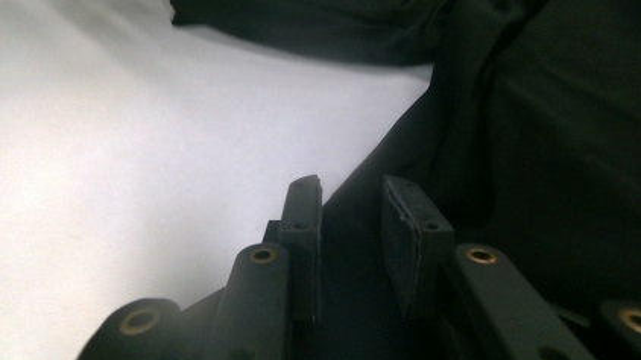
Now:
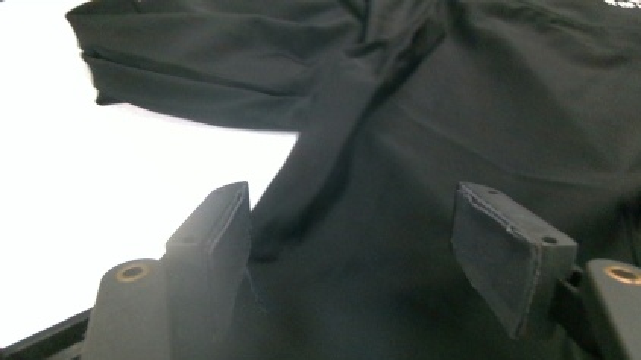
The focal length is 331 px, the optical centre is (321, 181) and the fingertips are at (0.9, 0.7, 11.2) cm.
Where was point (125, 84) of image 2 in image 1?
[209, 2]
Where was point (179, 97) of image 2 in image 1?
[262, 20]
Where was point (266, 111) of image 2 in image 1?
[361, 41]
